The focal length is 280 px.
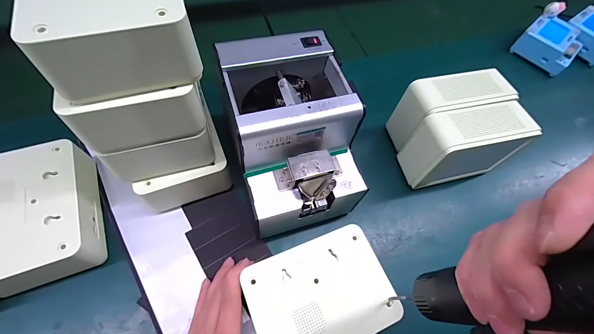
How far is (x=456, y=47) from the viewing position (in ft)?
1.842

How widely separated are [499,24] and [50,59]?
747 millimetres

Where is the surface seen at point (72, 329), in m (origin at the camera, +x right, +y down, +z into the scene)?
(-0.226, 0.164, 0.287)

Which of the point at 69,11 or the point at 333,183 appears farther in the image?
the point at 333,183

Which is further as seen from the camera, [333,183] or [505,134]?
[505,134]

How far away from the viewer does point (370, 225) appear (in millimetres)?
374

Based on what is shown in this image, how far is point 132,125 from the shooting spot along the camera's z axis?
23.8 centimetres

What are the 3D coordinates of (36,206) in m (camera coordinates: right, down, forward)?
(-0.264, 0.040, 0.288)

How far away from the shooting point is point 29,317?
0.951 ft

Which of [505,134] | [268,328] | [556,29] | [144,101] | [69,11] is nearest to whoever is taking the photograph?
[69,11]

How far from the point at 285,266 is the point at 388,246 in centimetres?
15.0

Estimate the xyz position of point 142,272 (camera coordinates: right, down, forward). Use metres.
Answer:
(-0.172, 0.118, 0.317)

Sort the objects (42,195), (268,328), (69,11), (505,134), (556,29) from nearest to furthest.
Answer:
(69,11) → (268,328) → (42,195) → (505,134) → (556,29)

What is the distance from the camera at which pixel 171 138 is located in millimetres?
263

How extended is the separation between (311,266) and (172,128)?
18.9 cm

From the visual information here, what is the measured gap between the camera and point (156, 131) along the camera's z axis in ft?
0.824

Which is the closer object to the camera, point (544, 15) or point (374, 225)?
point (374, 225)

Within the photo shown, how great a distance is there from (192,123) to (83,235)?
16.6 centimetres

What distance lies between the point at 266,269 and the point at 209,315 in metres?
0.067

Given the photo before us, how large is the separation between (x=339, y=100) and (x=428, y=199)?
220mm

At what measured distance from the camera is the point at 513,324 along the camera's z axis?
0.130 m

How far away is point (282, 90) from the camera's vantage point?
0.298 metres

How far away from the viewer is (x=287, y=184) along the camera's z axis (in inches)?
11.82
